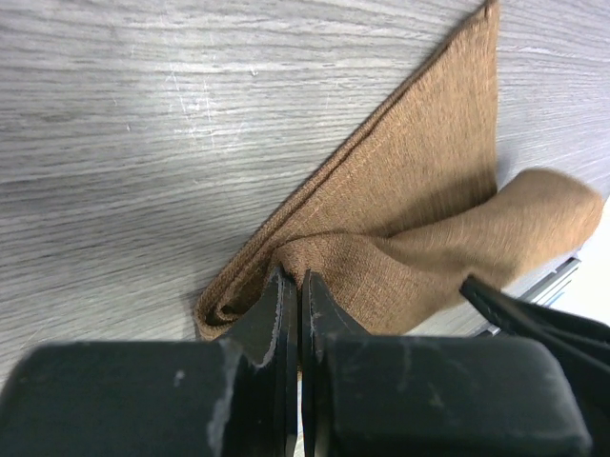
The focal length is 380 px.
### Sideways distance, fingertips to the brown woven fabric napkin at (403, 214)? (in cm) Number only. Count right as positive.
5.6

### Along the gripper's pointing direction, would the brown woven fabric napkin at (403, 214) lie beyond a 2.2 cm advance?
yes

